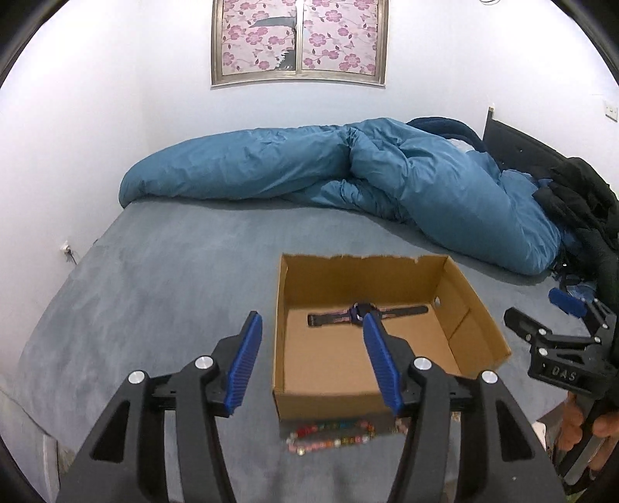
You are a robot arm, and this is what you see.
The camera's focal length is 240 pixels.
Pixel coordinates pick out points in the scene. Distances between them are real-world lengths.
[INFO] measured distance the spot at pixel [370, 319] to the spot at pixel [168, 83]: 218.6 centimeters
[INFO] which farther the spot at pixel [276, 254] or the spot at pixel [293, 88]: The spot at pixel [293, 88]
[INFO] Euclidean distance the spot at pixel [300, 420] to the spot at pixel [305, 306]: 20.3 centimeters
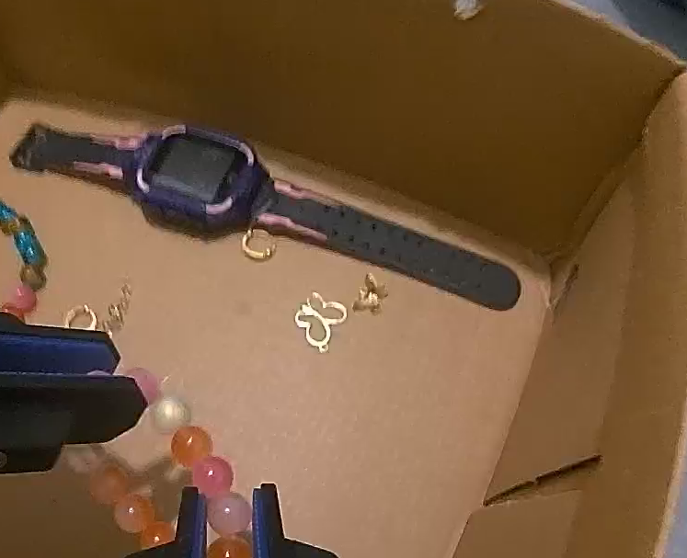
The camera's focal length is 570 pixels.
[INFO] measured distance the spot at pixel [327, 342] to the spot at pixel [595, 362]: 9.7 centimeters
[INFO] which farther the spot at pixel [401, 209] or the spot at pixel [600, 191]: The spot at pixel [401, 209]
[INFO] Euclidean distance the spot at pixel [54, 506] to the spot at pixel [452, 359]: 15.1 centimeters
